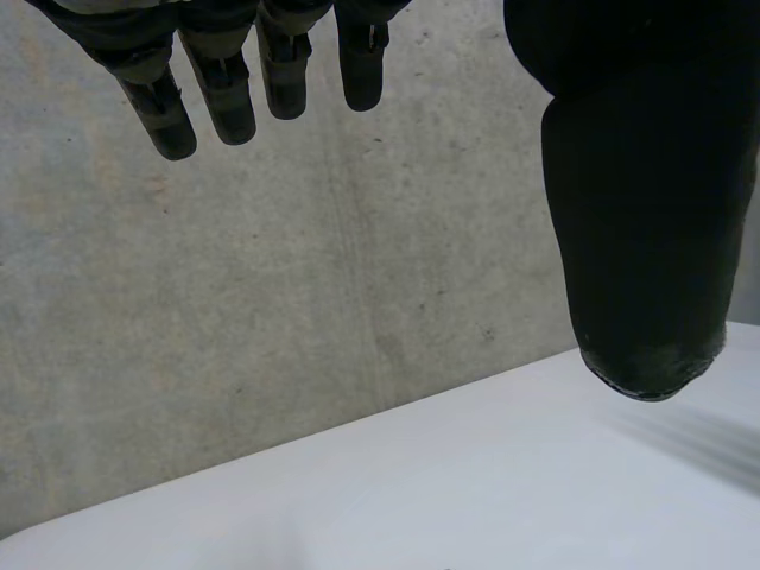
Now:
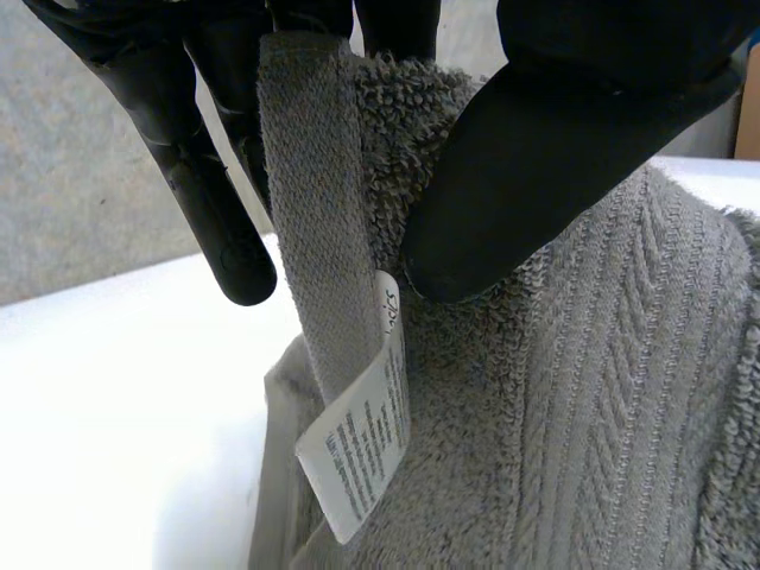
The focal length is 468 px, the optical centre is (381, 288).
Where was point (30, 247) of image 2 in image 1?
[177, 433]
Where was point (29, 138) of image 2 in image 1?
[189, 341]
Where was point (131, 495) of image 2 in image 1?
out of view
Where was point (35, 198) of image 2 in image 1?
[186, 390]
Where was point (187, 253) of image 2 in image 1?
[306, 433]
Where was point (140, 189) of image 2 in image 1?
[272, 378]
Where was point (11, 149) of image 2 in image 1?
[175, 351]
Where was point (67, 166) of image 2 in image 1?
[215, 362]
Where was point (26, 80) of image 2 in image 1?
[194, 295]
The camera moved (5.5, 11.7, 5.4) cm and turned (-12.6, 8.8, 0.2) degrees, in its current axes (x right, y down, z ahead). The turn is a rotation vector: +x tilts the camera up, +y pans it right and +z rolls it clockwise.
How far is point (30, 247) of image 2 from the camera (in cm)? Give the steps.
Match in image 1: (177, 433)
Lens distortion: small
Without the rotation = (177, 433) rotated by (12.6, -8.8, -0.2) degrees = (96, 334)
Parallax in y = 334 − 247 = 87 px
Pixels from centre = 334 − 288 = 46 px
Depth = (focal length × move down − pixels from centre × move ahead) ÷ parallax = (468 × 11.7 − 46 × 5.4) ÷ 87 = (5475.6 − 248.4) ÷ 87 = 5227.2 ÷ 87 = 60.1 cm
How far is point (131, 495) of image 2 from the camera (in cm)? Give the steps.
Match in image 1: out of view, so can't triangulate
Depth by eye ≈ 31.6 cm
